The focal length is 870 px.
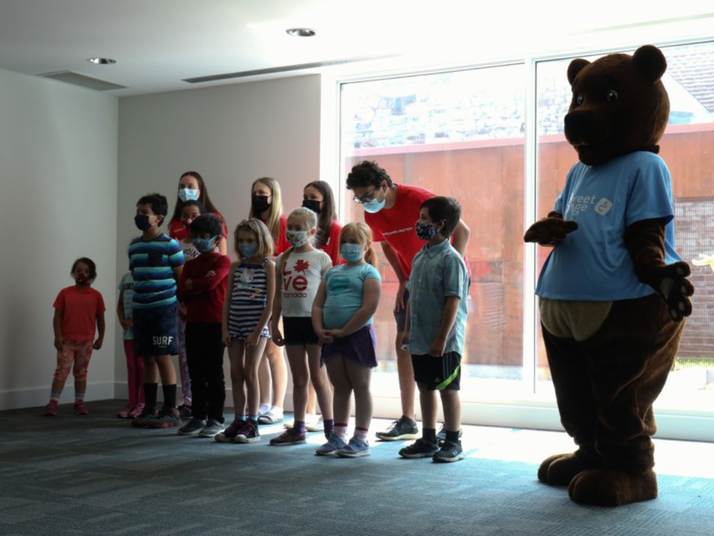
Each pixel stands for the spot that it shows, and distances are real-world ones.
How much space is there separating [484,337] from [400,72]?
1.89 meters

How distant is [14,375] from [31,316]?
0.42m

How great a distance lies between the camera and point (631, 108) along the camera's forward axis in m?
3.19

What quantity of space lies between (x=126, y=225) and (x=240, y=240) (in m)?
2.51

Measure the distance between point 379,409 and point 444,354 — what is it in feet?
6.23

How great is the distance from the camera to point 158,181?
6666 millimetres

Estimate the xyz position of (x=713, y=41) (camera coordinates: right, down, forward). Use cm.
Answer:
(206, -131, 502)

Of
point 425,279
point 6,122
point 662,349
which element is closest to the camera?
point 662,349

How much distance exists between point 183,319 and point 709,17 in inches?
137

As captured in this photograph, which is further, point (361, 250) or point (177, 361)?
point (177, 361)

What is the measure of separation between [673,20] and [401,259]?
6.60 feet

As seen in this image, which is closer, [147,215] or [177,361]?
[147,215]

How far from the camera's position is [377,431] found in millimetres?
4886

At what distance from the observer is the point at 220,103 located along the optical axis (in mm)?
6445

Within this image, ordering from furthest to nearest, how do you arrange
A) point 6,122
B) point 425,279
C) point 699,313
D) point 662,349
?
1. point 6,122
2. point 699,313
3. point 425,279
4. point 662,349

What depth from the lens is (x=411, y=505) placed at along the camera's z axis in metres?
3.11

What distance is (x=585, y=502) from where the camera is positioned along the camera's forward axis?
313cm

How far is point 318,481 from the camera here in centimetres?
353

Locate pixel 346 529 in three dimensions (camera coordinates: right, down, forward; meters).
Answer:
(-0.03, 0.82, 2.74)

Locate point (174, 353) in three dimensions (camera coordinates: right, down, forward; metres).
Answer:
(-1.08, 0.50, 5.19)

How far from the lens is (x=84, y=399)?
6405mm

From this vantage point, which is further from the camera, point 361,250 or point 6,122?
point 6,122

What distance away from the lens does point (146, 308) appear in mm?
5061
